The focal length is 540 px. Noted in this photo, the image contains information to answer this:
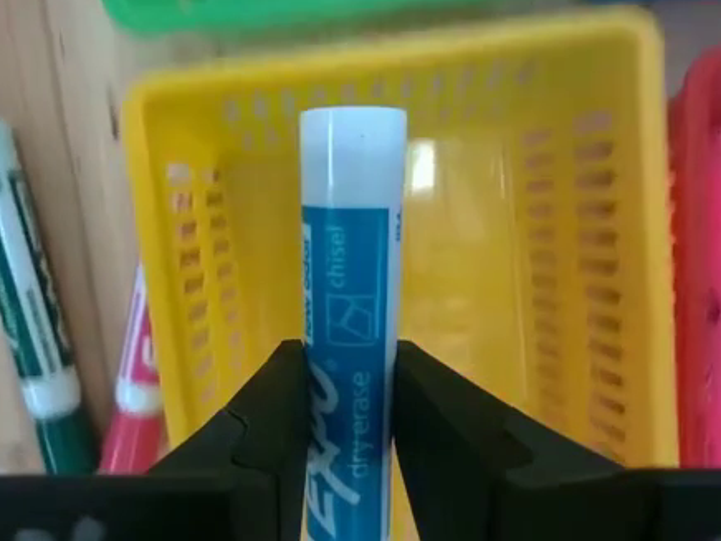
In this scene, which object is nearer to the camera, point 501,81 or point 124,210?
point 501,81

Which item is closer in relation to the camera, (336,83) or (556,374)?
(336,83)

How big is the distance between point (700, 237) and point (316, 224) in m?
0.127

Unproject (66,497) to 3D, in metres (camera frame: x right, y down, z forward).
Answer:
(-0.019, 0.015, 0.033)

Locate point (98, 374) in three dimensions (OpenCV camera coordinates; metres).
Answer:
(-0.088, 0.035, 0.170)

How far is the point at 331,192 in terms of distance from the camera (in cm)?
8.4

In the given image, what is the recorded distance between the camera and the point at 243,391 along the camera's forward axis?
0.080 m

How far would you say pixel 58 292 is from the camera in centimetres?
16.6

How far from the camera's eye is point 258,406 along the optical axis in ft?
0.243

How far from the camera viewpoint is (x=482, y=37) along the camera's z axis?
0.111 m

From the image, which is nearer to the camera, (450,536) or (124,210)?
(450,536)

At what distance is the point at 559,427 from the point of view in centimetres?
17.1

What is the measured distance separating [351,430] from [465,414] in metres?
0.023

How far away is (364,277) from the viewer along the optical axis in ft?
0.283

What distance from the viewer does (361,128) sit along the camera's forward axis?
82mm

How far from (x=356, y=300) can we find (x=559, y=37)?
71 millimetres

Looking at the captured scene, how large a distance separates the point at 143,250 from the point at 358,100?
0.204 ft

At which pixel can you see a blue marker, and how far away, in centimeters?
(353,280), 8.6 centimeters
